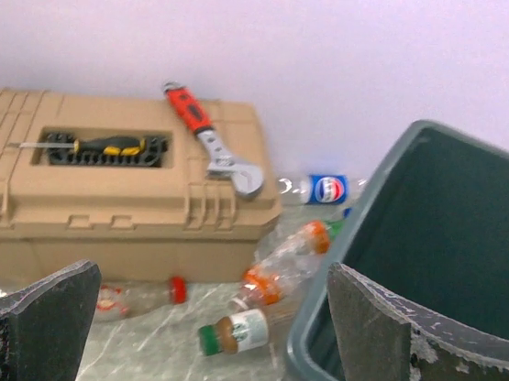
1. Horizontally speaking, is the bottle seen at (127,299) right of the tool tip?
No.
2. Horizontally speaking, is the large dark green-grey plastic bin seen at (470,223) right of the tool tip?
Yes.
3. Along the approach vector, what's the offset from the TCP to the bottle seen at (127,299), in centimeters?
18.2 centimeters.
